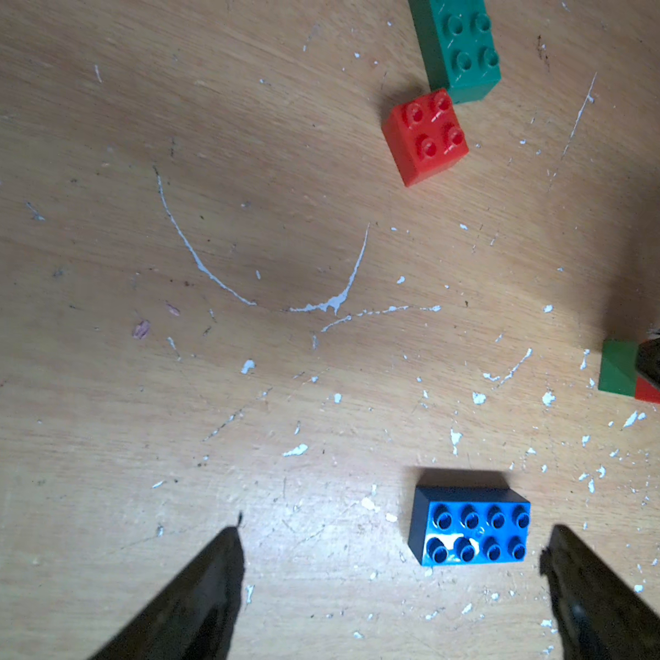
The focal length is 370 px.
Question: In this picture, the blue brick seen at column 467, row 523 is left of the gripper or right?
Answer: right

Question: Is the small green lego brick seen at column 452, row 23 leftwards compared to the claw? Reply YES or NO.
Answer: NO

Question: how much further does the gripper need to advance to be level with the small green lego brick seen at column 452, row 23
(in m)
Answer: 0.174 metres

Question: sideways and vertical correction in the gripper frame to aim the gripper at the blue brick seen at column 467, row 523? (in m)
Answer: right: 0.045 metres and down: 0.087 metres

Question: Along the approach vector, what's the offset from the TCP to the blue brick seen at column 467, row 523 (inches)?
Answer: 2.8 inches

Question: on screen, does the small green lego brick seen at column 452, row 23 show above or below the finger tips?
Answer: above

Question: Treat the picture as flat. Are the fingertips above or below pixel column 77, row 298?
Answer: below

